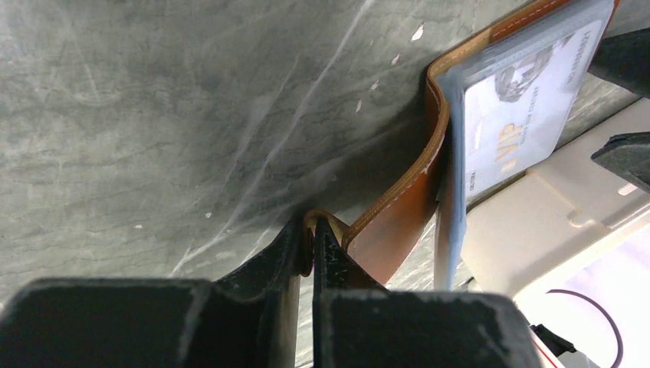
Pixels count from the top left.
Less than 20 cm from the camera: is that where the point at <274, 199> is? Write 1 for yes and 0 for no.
1
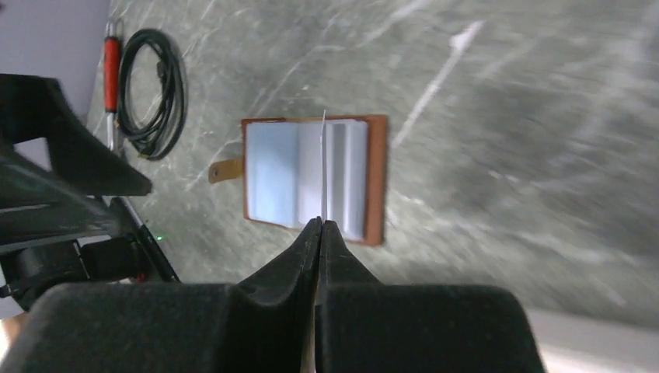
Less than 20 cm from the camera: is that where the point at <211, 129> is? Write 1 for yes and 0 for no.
0
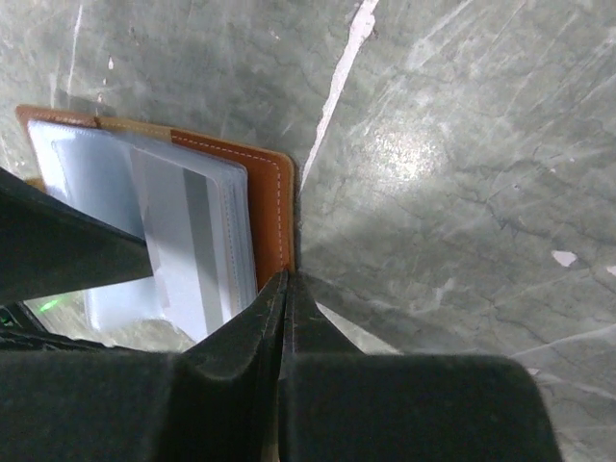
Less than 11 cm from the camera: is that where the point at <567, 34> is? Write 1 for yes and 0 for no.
1
